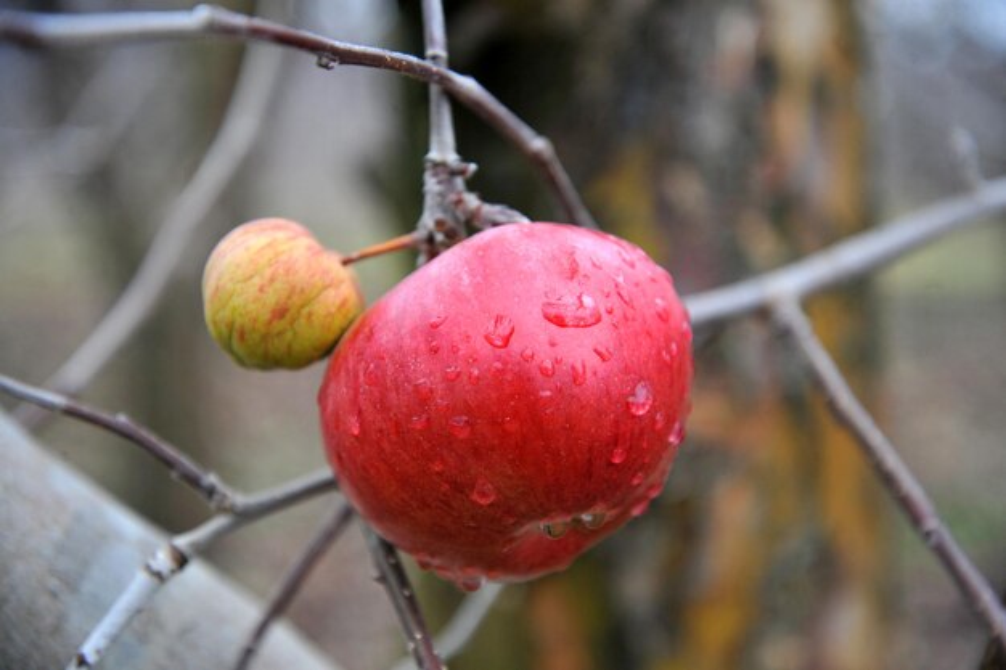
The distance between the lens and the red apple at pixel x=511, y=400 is 0.271 meters.
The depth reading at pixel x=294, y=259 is 0.300 meters.
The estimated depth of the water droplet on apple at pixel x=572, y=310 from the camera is 0.277 meters.
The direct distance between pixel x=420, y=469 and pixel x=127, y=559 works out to 0.105 meters.
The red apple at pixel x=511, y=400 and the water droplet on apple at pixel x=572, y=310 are 0.022 meters apart.
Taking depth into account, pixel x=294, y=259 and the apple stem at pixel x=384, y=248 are 0.019 meters apart.
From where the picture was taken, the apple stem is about 0.305 meters away.
